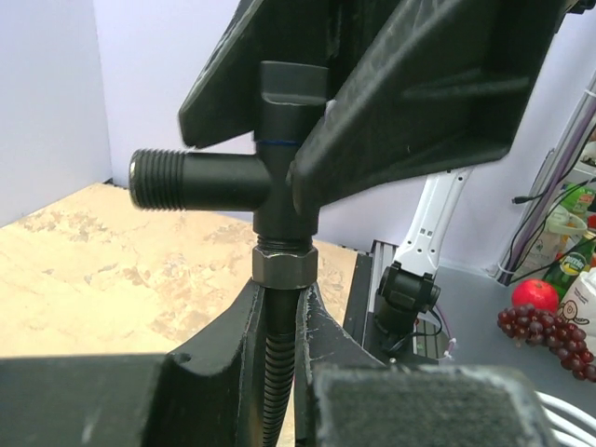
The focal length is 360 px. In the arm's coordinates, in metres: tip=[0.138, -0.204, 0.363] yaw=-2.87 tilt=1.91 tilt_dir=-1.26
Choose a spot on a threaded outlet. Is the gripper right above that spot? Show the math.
Threaded outlet: pixel (155, 169)
Going straight down, the gripper lands at: (283, 286)
Offset right in the image ~ -0.045 m
Offset up in the image ~ -0.011 m, ignoring height (the point only appears above the landing spot because of the viewpoint)
Image right, in the arm's axes = (cos(yaw), sin(yaw)) = (cos(-2.87), sin(-2.87)) = (-0.963, -0.268)
Image up, in the arm's axes = (-sin(yaw), cos(yaw)) = (0.268, -0.963)
Move = offset right * image right + offset up * image up = -0.045 * (-0.963, -0.268) + (-0.011) * (0.268, -0.963) = (0.040, 0.023) m
Goal = tip + move = (0.138, -0.204) + (0.040, 0.023) = (0.178, -0.181) m
Length of the move = sqrt(0.040**2 + 0.023**2) = 0.046 m
Lined up (within 0.02 m)? 0.046 >= 0.02, so no
